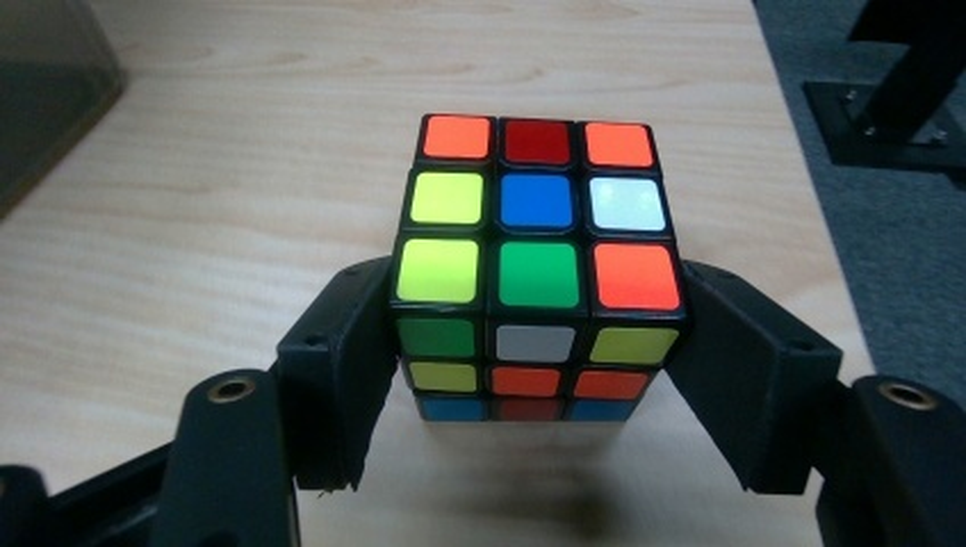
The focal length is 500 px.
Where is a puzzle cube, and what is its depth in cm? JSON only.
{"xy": [536, 263], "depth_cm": 8.5}
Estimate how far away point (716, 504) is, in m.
0.12
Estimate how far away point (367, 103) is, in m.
0.22
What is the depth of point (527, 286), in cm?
8.3
